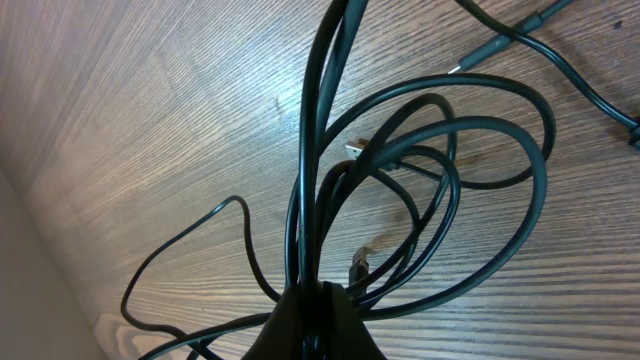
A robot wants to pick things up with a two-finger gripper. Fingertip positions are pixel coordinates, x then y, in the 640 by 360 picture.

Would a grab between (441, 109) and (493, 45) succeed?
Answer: Yes

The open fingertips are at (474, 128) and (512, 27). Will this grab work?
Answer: Yes

